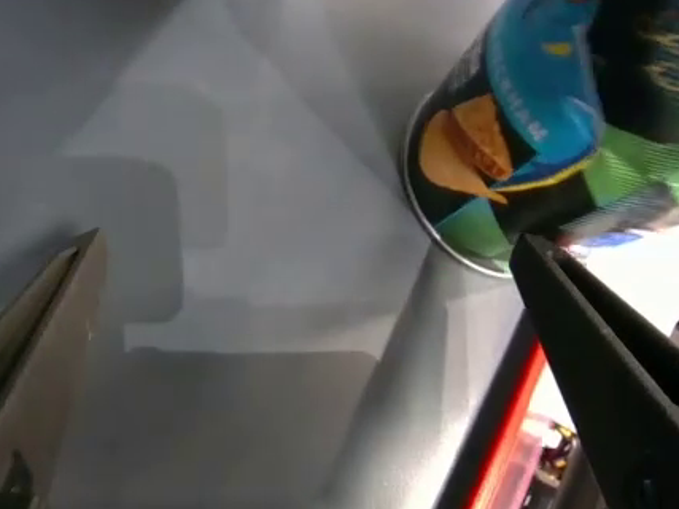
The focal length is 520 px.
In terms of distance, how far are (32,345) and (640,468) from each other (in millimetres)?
102

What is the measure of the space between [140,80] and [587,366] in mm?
134

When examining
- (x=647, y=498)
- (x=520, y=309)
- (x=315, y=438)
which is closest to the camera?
(x=647, y=498)

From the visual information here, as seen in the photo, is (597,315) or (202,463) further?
(202,463)

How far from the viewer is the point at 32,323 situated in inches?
3.58

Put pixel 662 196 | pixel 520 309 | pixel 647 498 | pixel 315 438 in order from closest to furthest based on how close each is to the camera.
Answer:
pixel 647 498
pixel 662 196
pixel 315 438
pixel 520 309

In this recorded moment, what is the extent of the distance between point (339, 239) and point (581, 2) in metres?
0.078

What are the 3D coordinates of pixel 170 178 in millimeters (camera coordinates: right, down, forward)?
(-48, -21, 144)

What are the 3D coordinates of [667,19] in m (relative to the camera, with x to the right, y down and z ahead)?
(0.050, -0.036, 0.089)

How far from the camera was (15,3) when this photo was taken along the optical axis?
0.469 ft

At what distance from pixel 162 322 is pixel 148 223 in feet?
0.091

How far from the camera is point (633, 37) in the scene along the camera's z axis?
0.307 feet

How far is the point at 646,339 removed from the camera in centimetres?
9.9

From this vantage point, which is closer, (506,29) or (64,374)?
(64,374)

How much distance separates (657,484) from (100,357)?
11.8cm

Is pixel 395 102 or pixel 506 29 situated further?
pixel 395 102

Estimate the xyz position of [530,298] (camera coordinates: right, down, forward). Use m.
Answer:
(0.043, 0.010, 0.125)

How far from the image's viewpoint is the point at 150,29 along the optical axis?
153 millimetres

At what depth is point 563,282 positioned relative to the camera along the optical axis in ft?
0.366

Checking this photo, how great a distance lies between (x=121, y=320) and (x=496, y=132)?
0.337 feet

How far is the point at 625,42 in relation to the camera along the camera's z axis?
0.310 feet

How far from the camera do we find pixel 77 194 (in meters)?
0.136

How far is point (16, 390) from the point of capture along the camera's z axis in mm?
76
